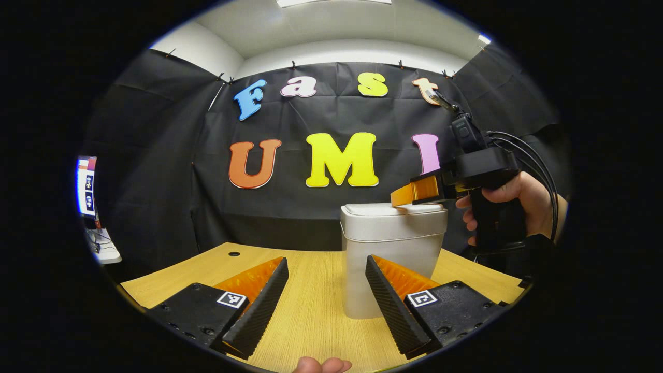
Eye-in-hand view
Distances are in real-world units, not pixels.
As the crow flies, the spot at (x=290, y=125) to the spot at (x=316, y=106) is 19.3 centimetres.
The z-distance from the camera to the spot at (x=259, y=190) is 82.2 centimetres.
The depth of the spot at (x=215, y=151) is 80.0 centimetres.
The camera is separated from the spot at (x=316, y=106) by 85.2 centimetres.
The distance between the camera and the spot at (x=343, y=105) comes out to 85.6 centimetres.
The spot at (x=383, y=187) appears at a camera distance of 83.9 centimetres.
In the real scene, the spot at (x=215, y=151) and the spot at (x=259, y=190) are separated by 41.7 centimetres, point to point.
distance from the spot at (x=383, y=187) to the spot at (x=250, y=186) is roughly 71.1 centimetres
